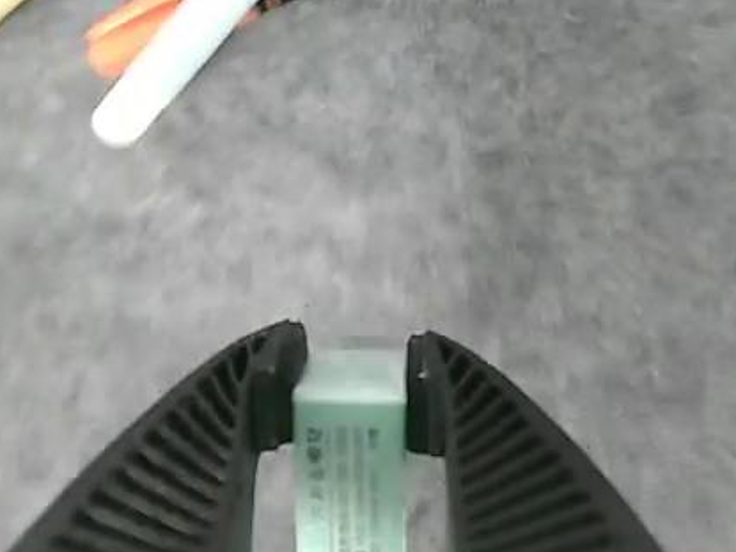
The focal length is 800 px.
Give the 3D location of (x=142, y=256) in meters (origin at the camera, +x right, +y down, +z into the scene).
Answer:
(-0.059, -0.005, 0.215)

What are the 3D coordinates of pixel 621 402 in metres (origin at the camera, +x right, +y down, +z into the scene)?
(0.069, 0.034, 0.216)

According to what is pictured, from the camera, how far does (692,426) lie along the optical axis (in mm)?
217

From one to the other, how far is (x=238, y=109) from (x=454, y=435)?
0.129 m

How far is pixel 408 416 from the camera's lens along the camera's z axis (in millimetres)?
122

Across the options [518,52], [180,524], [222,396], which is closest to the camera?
[180,524]

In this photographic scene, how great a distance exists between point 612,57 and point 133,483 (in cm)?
16.3

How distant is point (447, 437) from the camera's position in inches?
4.26

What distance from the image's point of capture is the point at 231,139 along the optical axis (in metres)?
0.210

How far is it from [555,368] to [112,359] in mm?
119

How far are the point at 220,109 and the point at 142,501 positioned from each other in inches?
5.35

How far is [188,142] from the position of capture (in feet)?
0.691

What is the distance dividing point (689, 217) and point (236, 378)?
0.461 feet

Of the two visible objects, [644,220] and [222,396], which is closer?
[222,396]

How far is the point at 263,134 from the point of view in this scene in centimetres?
21.0

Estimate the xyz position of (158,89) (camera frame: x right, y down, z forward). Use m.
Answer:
(-0.049, -0.043, 0.186)

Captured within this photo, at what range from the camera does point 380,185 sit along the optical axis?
0.691 ft

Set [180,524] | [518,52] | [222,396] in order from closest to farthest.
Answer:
[180,524] < [222,396] < [518,52]

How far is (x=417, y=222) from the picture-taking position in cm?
21.2

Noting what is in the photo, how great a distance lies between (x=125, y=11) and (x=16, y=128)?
44 mm

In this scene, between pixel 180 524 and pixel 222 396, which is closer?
pixel 180 524

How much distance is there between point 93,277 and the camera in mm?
216

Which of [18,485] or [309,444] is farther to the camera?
[18,485]
